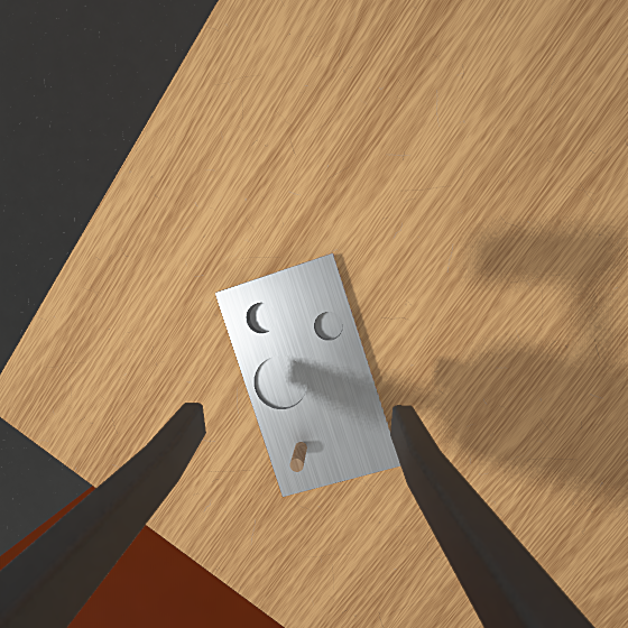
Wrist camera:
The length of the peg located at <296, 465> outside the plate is 2.0 centimeters.
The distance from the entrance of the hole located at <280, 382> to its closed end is 0.4 centimeters.
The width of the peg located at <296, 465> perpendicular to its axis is 0.8 centimeters.
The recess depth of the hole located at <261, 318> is 0.9 centimeters.
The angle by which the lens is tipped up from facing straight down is 5 degrees.
